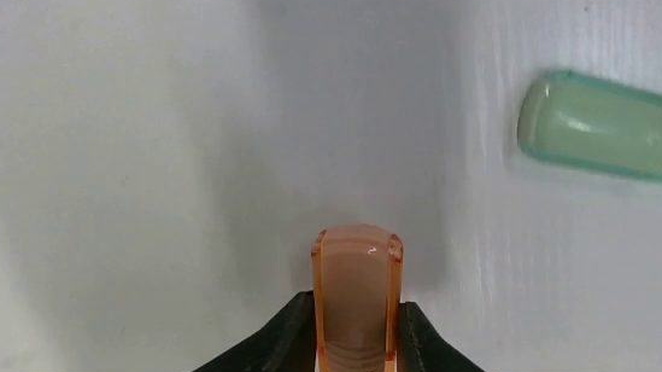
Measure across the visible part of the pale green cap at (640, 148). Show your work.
Physical size ≈ 2.5 cm
Endpoints: (635, 178), (651, 93)
Apparent size = √((651 − 635)² + (178 − 93)²) = 86 px
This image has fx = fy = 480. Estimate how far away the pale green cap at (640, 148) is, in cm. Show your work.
Distance = focal length × physical size ÷ apparent size = 480 × 2.5 ÷ 86 = 14.0 cm
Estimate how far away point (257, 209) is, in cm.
15.7
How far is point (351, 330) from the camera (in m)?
0.14
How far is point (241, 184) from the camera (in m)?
0.15
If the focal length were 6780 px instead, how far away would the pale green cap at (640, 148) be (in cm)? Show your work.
Distance = focal length × physical size ÷ apparent size = 6780 × 2.5 ÷ 86 = 197.1 cm
